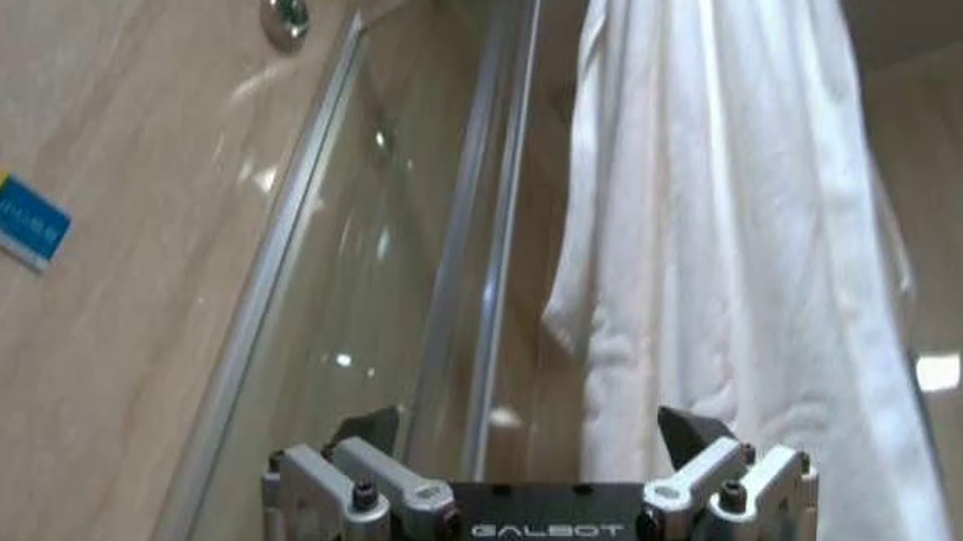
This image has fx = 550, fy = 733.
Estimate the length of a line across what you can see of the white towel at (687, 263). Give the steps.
Physical span: about 35.5 cm
Edges: (554, 291), (875, 226)
Span in pixels = sqrt((875 - 554)^2 + (291 - 226)^2) = 328 px
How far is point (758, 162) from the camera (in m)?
0.563
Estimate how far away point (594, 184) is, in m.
0.602
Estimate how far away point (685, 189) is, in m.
0.519
